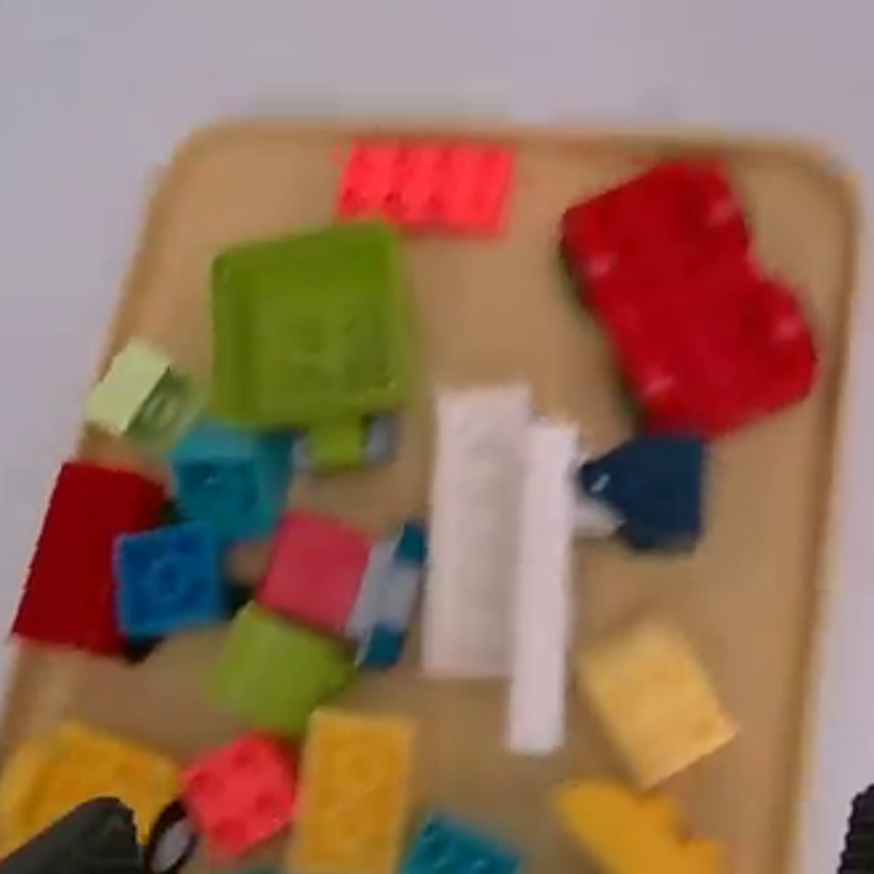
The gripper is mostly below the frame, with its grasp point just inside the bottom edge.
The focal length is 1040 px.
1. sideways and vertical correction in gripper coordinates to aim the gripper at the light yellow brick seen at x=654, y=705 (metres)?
Move the gripper 0.049 metres to the right and 0.127 metres down.
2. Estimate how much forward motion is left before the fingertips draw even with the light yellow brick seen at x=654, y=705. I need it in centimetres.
17.8 centimetres in the pointing direction.
